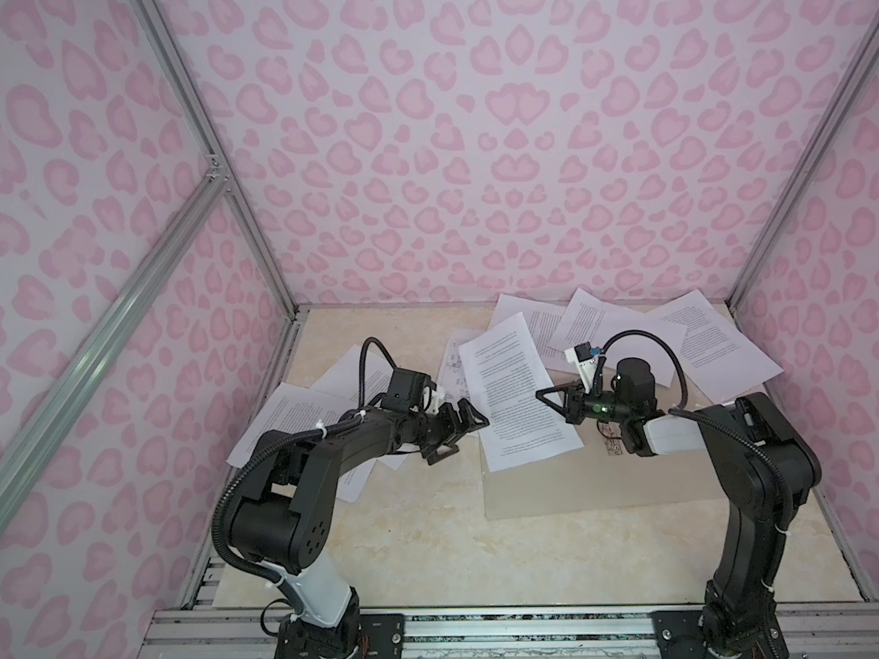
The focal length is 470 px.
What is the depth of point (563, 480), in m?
0.934
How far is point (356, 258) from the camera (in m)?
1.157
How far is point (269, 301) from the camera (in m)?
1.188
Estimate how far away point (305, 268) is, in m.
1.185
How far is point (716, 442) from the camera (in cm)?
56.3
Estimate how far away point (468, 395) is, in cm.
105.2
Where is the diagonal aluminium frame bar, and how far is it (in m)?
(188, 213), 0.842 m
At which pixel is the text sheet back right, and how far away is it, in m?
(721, 359), 1.114 m
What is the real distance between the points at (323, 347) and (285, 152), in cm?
45.7
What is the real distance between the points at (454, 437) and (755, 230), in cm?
86.2
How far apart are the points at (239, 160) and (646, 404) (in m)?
0.937
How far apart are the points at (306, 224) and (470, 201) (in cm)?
38.7
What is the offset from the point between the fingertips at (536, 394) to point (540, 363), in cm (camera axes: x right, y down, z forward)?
0.5, -6.2, -1.8
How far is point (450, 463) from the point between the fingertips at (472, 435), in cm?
7.6
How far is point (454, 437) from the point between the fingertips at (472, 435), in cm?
9.9
